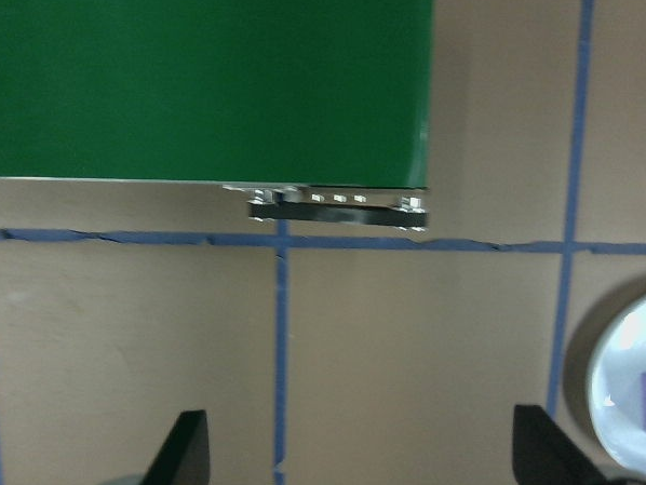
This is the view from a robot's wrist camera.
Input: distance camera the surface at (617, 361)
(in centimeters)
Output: 44.5 centimeters
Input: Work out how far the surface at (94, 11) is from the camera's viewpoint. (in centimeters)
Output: 29.9 centimeters
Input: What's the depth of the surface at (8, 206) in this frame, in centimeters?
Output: 38.5 centimeters
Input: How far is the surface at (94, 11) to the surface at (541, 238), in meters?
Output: 0.371 meters
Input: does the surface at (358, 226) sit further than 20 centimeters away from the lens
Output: yep
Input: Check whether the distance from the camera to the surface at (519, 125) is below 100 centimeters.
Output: yep
